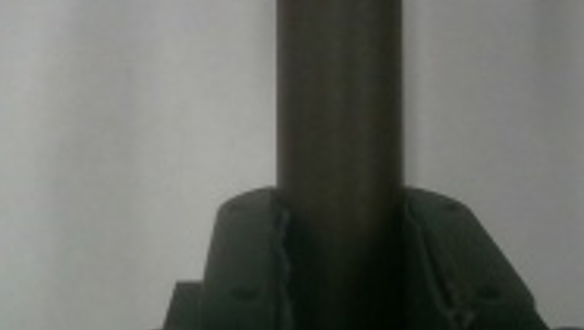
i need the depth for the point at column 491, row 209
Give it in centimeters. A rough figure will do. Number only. 18
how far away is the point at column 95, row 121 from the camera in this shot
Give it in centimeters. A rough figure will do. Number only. 18
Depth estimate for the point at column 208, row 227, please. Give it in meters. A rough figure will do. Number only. 0.17
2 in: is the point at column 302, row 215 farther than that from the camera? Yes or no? Yes
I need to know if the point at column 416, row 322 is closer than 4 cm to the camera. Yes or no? No
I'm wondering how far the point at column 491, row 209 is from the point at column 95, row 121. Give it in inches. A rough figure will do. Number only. 4
